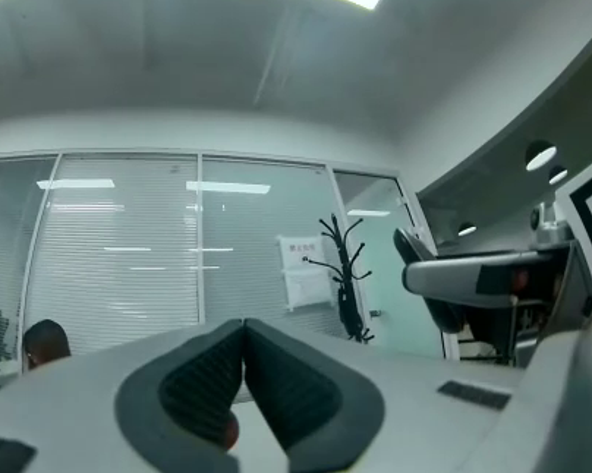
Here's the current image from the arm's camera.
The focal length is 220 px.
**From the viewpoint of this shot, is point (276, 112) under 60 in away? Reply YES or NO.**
NO

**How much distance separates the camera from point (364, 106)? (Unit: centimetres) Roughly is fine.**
around 252 cm

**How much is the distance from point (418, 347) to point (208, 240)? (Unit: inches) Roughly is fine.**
around 75 in

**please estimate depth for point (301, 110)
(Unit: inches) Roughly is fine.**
around 80 in

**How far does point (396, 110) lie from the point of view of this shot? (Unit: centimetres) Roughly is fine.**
around 247 cm

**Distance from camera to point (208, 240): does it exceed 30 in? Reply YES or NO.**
YES

